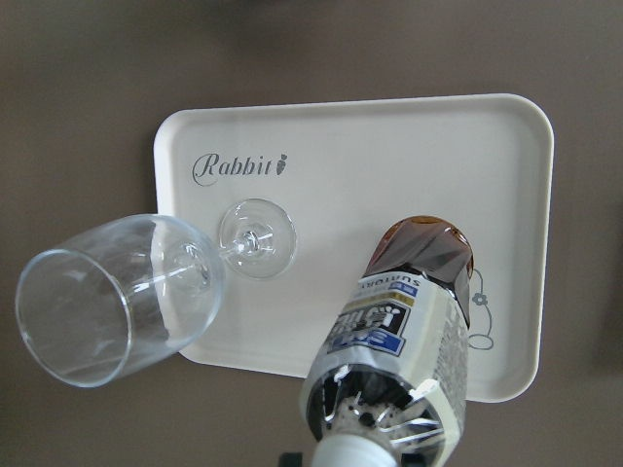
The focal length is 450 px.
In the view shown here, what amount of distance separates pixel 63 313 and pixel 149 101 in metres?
0.246

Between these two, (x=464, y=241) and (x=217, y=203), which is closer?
(x=464, y=241)

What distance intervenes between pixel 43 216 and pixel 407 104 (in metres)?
0.366

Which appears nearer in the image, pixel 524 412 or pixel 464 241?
pixel 464 241

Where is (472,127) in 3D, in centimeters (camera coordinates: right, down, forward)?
(11.2, -7.3, 31.5)

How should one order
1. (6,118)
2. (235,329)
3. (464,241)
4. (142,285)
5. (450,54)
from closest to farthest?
(142,285)
(464,241)
(450,54)
(235,329)
(6,118)

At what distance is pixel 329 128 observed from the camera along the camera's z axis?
0.346 m

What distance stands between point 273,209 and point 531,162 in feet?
0.637

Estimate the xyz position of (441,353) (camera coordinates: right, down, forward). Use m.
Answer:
(0.053, 0.050, 0.186)

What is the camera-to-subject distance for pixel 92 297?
0.630 feet

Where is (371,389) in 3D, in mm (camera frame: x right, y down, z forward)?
(22, 60, 170)

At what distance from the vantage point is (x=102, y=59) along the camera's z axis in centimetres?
39.8

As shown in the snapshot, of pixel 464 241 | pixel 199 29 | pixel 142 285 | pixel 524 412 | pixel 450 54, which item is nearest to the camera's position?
pixel 142 285

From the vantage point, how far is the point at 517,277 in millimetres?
322

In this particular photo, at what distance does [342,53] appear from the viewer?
335 millimetres

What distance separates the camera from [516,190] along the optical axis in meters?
0.313

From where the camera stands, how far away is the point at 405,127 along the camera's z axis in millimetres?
329

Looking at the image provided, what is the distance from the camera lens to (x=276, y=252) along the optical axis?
374 millimetres

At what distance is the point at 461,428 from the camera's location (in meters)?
0.175

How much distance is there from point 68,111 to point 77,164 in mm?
50

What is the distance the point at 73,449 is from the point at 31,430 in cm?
5.9

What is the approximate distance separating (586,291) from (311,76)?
0.823ft

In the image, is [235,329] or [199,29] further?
[235,329]
